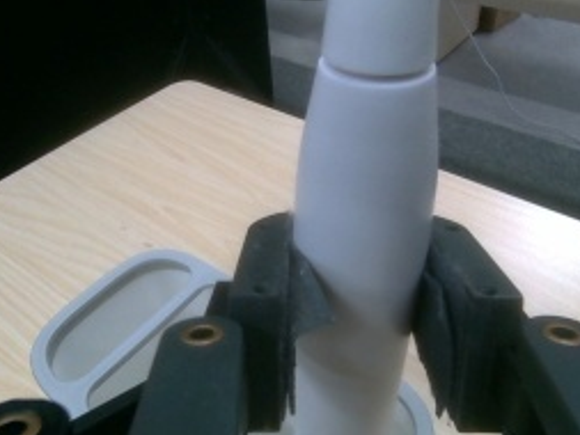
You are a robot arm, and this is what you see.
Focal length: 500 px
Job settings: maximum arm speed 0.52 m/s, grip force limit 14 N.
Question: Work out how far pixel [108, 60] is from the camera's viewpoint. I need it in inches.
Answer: approx. 43.8 inches

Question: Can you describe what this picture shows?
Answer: Dark gripper fingers are closed around a smooth, pale grey cylindrical object above a wooden-looking table, with a grey rounded tray-like item behind them.

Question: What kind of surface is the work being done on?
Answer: It is a light tabletop with a wood-grain look.

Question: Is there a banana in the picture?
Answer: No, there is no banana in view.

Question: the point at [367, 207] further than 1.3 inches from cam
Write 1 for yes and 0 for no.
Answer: 1

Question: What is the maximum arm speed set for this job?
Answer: 0.52 m/s

